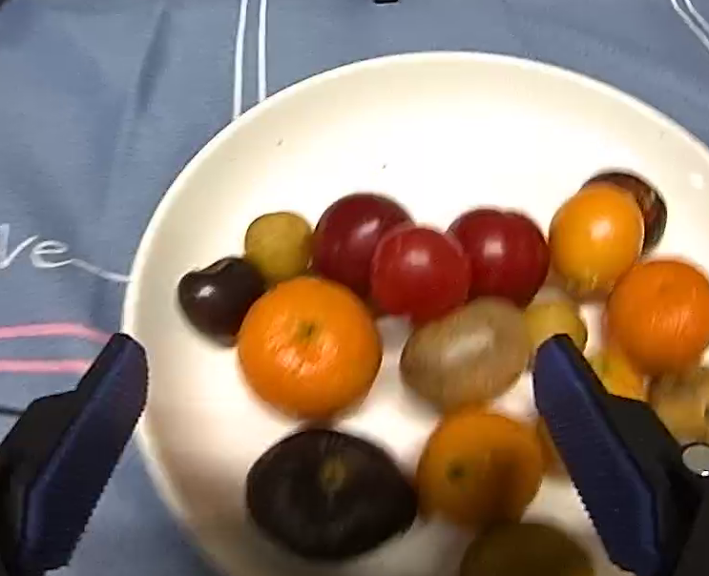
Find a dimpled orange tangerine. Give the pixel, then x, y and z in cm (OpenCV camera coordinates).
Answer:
(310, 346), at (-1.3, 1.7, 17.2)

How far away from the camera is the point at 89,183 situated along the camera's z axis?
0.832 ft

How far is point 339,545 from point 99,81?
271 millimetres

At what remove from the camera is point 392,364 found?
0.685ft

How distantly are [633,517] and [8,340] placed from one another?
8.81 inches

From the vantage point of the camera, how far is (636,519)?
0.244 ft

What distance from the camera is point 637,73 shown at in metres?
0.302

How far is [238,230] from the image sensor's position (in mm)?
228

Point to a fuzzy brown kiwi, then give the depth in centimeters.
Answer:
(463, 351), 16.6 centimeters

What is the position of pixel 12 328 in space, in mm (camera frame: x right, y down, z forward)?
(-137, 22, 210)

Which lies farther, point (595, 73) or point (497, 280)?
point (595, 73)

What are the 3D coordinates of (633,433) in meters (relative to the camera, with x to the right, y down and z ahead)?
(0.045, 0.025, 0.086)

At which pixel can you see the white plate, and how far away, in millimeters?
(434, 113), 261 millimeters

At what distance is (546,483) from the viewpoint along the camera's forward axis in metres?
0.185

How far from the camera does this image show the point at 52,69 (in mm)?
302

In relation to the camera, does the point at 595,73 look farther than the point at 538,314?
Yes

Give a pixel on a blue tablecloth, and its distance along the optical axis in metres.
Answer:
[5, 113], 0.281 metres

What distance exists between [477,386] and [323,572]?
0.072m

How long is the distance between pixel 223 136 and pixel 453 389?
13.6cm

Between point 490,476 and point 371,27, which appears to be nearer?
point 490,476

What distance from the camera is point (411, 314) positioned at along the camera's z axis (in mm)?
176
